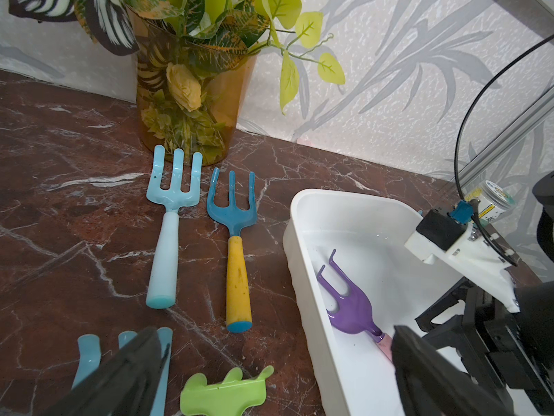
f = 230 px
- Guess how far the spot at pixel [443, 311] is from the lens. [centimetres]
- 27 cm
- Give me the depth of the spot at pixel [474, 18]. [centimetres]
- 46 cm
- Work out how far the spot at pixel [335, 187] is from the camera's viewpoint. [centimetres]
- 48 cm
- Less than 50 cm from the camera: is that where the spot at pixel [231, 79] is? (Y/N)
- Y
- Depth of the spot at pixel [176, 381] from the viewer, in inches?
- 8 in
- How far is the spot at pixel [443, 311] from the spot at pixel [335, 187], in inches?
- 10 in
